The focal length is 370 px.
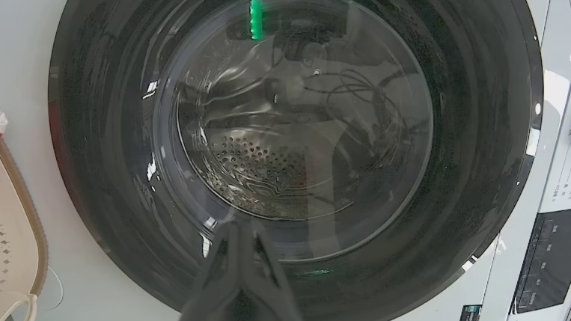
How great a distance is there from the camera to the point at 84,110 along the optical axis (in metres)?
0.324

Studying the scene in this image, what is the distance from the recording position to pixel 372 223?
0.400m

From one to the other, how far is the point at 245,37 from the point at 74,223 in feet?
0.976

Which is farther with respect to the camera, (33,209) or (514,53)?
(33,209)

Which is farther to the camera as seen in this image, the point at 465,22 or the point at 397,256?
the point at 397,256

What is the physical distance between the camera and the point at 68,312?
0.476 m

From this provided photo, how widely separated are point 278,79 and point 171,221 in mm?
190

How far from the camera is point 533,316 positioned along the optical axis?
0.469 metres

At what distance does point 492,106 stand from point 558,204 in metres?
0.165

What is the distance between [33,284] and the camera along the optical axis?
402 millimetres

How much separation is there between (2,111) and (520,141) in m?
0.495

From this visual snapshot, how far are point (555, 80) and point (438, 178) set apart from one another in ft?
0.427

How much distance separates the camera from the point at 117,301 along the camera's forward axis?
0.462 meters

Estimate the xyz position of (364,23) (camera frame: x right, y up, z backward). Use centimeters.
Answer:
(6.9, 12.0, -32.9)

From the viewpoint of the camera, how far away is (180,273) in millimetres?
397

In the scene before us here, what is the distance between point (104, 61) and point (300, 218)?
260 mm

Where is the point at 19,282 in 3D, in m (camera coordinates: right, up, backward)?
(-0.315, -0.146, -0.399)

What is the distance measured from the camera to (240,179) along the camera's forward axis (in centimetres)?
41.0

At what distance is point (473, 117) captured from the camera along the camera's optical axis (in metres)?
0.328

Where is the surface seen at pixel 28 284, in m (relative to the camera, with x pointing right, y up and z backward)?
(-0.305, -0.148, -0.400)
